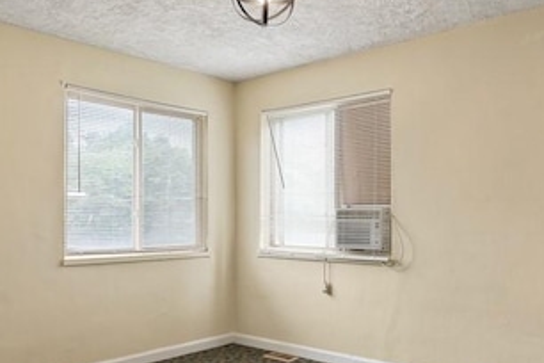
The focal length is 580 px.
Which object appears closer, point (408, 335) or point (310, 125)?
point (408, 335)

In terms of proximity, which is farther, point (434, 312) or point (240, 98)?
point (240, 98)

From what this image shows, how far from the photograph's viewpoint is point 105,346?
447 centimetres

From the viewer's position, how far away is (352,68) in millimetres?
4788

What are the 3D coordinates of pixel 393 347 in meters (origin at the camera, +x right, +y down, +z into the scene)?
(0.93, 1.28, 4.39)

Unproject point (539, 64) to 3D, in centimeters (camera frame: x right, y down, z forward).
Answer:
(171, -74, 381)

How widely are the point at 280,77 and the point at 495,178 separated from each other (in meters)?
2.17

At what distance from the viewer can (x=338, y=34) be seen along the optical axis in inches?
171

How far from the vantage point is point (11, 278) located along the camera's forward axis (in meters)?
3.99

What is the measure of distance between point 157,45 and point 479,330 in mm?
3142

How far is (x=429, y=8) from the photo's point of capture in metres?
3.82

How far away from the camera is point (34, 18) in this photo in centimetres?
397

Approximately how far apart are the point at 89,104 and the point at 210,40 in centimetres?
108

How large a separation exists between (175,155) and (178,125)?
0.28 m

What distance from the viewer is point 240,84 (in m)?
5.64

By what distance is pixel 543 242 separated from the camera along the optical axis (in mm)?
3720

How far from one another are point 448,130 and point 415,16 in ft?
2.72

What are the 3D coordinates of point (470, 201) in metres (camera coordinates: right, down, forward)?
(1.38, 0.15, 4.07)

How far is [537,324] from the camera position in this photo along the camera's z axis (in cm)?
370

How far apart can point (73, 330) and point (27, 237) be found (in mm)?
780

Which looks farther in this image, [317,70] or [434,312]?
[317,70]
